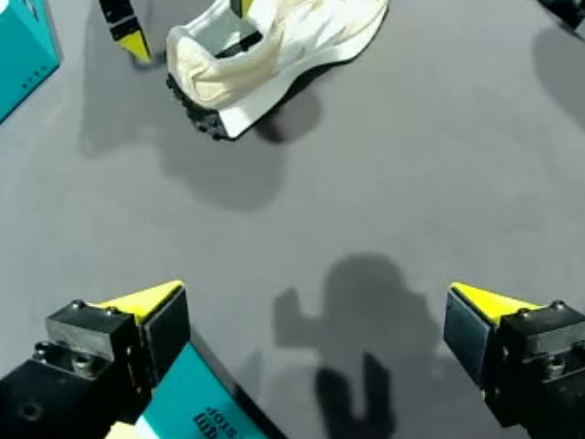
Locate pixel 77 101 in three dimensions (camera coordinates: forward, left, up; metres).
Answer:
(0.396, 0.290, 0.141)

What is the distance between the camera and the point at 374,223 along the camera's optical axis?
0.319 metres

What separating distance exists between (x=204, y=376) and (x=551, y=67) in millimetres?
513

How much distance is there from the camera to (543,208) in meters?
0.299

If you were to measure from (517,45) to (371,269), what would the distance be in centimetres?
33.4

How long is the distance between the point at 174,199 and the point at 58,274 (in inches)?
6.67

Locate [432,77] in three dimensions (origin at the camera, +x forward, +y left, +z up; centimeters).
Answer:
(34.7, -15.2, 15.2)

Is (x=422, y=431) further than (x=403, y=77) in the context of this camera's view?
No

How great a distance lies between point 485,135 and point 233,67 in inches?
10.15

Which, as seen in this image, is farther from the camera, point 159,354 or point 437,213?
point 437,213

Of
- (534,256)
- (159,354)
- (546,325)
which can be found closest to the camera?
(546,325)

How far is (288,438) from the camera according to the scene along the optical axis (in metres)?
0.279

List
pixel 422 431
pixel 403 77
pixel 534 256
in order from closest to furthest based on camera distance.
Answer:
pixel 422 431 → pixel 534 256 → pixel 403 77

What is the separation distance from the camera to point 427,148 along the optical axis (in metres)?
0.329

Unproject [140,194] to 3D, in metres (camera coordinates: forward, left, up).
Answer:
(0.352, 0.159, 0.021)

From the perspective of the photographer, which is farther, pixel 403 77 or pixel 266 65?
pixel 403 77

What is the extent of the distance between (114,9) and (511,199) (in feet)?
1.242

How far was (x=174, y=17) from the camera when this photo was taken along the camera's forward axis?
1.356ft

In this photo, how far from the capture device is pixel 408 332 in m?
0.291

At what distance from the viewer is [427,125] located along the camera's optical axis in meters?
0.335

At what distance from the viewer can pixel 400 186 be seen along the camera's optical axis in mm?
324

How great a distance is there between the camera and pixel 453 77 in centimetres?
34.5

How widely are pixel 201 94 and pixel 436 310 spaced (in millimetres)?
284
